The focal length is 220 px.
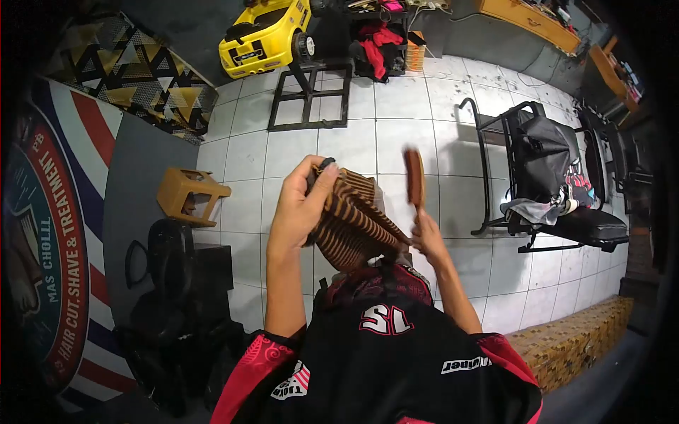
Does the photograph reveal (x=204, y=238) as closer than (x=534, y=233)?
No

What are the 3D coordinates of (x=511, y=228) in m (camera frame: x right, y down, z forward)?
(0.748, 0.045, 0.696)

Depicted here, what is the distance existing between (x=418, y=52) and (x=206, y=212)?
1915mm

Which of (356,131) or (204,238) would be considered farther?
(204,238)

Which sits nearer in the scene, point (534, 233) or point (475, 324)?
point (475, 324)

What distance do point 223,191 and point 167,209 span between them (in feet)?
1.61

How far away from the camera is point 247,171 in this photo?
1.54m

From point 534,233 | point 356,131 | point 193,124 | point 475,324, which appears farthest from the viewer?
point 193,124

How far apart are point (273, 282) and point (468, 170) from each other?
136.3 centimetres

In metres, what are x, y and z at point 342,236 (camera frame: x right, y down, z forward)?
(0.014, 0.038, 0.435)

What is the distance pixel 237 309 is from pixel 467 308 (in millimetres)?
1682

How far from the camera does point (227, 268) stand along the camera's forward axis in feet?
4.80

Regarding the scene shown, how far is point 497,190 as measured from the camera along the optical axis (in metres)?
1.13

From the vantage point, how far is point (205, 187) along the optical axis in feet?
4.34

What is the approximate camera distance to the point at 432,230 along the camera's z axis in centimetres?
44.2

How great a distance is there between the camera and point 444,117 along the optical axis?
4.067 ft

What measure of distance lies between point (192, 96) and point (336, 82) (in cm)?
130.5

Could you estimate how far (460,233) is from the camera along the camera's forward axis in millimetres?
1197

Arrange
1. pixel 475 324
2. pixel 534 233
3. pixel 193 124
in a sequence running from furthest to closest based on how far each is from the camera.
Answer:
pixel 193 124 > pixel 534 233 > pixel 475 324

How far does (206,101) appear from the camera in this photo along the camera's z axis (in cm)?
157.6

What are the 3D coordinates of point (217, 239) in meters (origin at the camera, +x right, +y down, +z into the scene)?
(-0.956, 0.180, 1.564)

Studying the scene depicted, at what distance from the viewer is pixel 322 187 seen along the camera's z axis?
254 mm

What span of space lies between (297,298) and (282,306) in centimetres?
3.2
